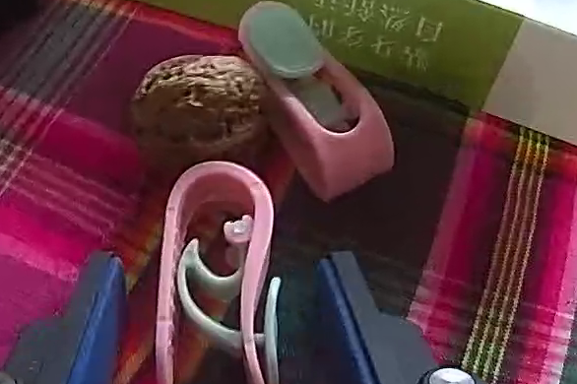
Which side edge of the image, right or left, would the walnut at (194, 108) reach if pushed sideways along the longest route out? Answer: Right
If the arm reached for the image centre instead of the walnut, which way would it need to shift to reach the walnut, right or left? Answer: Left
